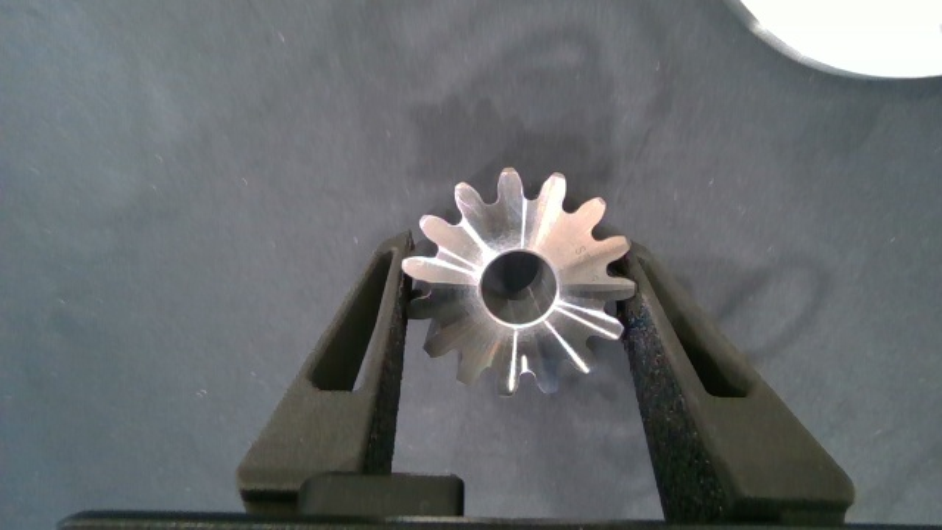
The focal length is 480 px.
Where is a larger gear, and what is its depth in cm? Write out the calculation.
Pixel: (548, 295)
Edges: (505, 172), (532, 374)
Size in pixels = √((532 − 505)² + (374 − 172)²) = 204 px
Physical size ≈ 4.8 cm
Depth = focal length × physical size ÷ size in pixels = 480 × 4.8 ÷ 204 = 11.3 cm
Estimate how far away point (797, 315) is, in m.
0.161
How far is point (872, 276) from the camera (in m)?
0.156
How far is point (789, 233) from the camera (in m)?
0.153
